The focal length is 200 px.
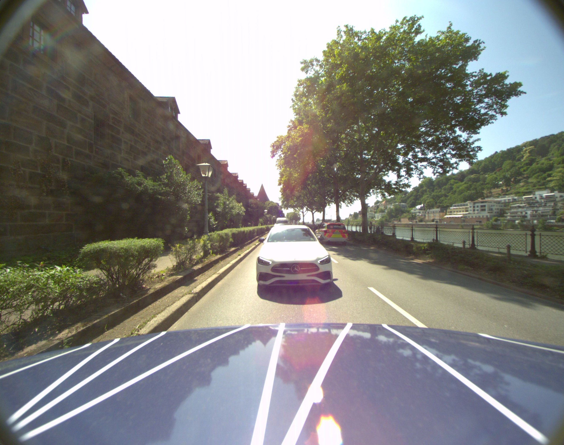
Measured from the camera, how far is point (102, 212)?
319 inches

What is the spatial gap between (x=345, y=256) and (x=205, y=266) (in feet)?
22.0

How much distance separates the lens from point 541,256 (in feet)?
25.5

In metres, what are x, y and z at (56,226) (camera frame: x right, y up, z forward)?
(-7.81, -0.06, 6.82)

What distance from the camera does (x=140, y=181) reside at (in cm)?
880

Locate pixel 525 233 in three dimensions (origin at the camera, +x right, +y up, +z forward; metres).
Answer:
(10.04, -0.36, 8.20)

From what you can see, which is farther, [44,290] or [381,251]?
[381,251]

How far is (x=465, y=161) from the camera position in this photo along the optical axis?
1607 cm

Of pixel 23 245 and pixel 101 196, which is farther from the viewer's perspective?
pixel 101 196

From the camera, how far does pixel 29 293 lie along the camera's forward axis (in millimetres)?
2118

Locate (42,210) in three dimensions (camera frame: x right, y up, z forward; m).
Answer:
(-7.79, 0.47, 6.42)

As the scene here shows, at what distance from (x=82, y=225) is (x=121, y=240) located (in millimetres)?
2054

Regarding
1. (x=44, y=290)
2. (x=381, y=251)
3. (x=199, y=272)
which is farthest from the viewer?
(x=381, y=251)

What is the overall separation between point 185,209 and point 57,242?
19.0 ft

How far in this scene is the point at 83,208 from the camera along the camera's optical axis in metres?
7.40

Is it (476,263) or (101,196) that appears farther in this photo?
(101,196)

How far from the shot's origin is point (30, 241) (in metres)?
6.10

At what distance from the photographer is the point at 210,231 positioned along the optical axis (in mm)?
17403

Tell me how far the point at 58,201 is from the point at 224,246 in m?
5.76

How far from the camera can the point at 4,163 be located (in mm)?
5514

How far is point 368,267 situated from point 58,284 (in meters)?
7.70

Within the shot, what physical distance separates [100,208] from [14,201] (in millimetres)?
2099

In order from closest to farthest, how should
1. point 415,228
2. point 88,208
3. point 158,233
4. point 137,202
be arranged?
point 88,208, point 137,202, point 158,233, point 415,228
